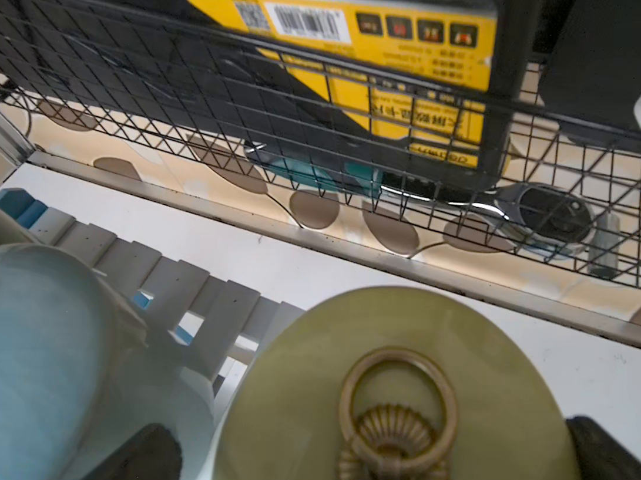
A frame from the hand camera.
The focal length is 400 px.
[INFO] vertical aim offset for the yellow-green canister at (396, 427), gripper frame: 2.4 centimeters up
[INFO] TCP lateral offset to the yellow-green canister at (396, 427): 0.6 centimeters right
